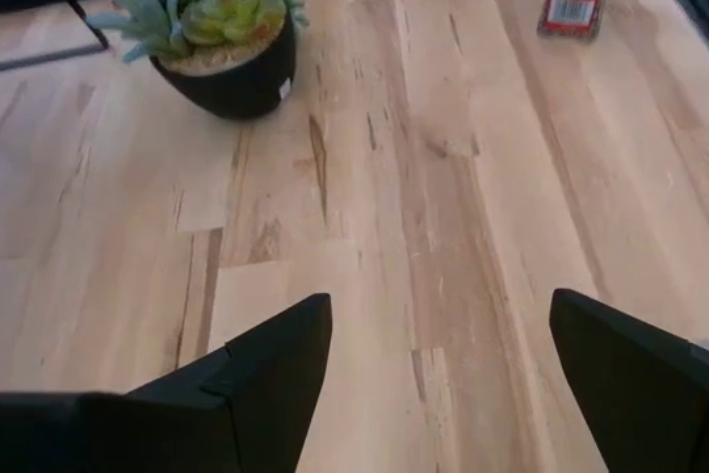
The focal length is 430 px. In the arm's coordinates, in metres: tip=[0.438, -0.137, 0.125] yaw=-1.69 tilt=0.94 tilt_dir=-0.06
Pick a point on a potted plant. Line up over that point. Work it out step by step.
Potted plant: pixel (219, 44)
Going straight down, the gripper lands at: (448, 416)
Offset right in the image ≈ -0.135 m
Offset up in the image ≈ 0.212 m
Image right, in the arm's axes = (cos(yaw), sin(yaw)) = (cos(-1.69), sin(-1.69)) = (-0.119, -0.993)
Image up, in the arm's axes = (-sin(yaw), cos(yaw)) = (0.993, -0.119)
Move = offset right × image right + offset up × image up = -0.135 × (-0.119, -0.993) + 0.212 × (0.993, -0.119) = (0.227, 0.109) m
Target = tip + move = (0.438, -0.137) + (0.227, 0.109) = (0.665, -0.028) m
Distance to move = √(0.227² + 0.109²) = 0.252 m
Lined up before moving (within 0.02 m)? 0.252 ≥ 0.02, so no
